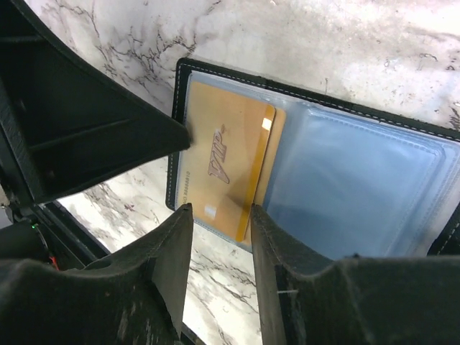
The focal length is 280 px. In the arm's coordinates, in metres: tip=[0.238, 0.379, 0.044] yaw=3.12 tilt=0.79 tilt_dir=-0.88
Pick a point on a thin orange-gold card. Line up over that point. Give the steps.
Thin orange-gold card: at (228, 123)
Where the gripper would land: (239, 200)
Gap right in the image ≈ -0.006 m
Gap up in the image ≈ 0.043 m
Image right, in the arm's axes = (cos(yaw), sin(yaw)) = (cos(3.12), sin(3.12)) = (-1.000, 0.022)
Image up, in the arm's axes = (-sin(yaw), cos(yaw)) = (-0.022, -1.000)
Move = gap right · image right + gap up · image up = -0.006 · (-1.000, 0.022) + 0.043 · (-0.022, -1.000) = (0.005, -0.043) m
Target = tip + move = (0.238, 0.379) + (0.005, -0.043) = (0.243, 0.336) m
Distance to move = √(0.005² + (-0.043)²) = 0.043 m
Lined up before the move (within 0.02 m)? 0.043 ≥ 0.02, so no
